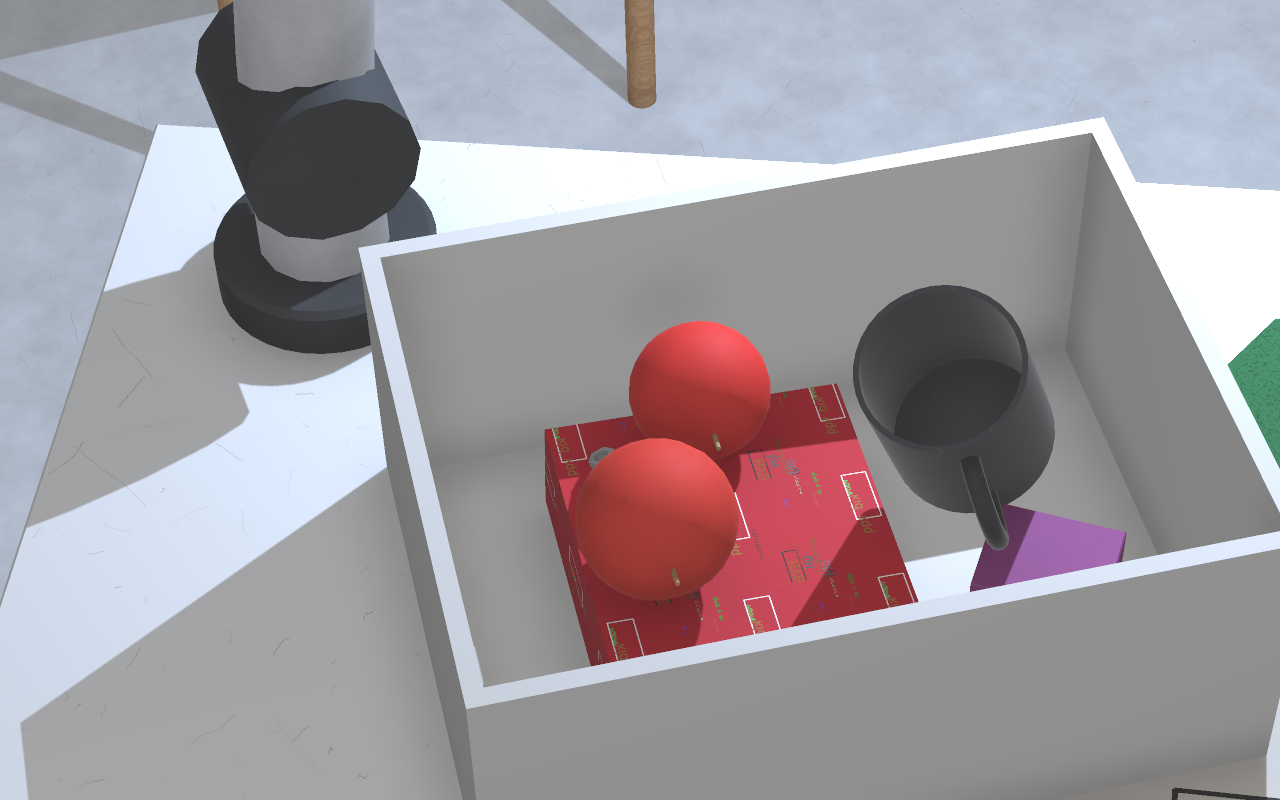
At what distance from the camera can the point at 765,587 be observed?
1.487 metres

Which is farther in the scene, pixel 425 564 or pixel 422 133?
pixel 422 133

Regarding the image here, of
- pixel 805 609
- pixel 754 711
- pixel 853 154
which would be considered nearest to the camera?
pixel 754 711

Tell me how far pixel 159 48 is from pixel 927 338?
5.352ft

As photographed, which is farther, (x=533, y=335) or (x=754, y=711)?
(x=533, y=335)

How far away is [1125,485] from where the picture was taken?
1605 millimetres

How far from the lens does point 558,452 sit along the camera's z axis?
5.075 feet

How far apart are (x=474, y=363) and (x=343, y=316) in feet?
0.412

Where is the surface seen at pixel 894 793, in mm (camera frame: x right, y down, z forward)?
(124, 192, 1434)

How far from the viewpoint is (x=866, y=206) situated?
61.14 inches

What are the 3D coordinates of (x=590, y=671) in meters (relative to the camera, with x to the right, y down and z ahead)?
(-0.022, 0.122, 1.319)

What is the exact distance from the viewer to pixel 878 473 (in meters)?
1.615

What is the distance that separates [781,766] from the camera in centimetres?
139.5

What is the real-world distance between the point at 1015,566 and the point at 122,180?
5.084 feet

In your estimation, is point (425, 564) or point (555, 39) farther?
point (555, 39)

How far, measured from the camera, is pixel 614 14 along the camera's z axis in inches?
116.81

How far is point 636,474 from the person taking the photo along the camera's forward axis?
1.431 metres

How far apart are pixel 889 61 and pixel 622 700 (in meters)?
1.669

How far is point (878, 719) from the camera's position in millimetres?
1385

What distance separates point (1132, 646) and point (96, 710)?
533mm

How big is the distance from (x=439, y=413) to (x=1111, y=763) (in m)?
0.407

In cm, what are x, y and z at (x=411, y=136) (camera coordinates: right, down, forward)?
(-12.4, -14.3, 160.2)

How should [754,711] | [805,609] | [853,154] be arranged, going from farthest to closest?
[853,154]
[805,609]
[754,711]
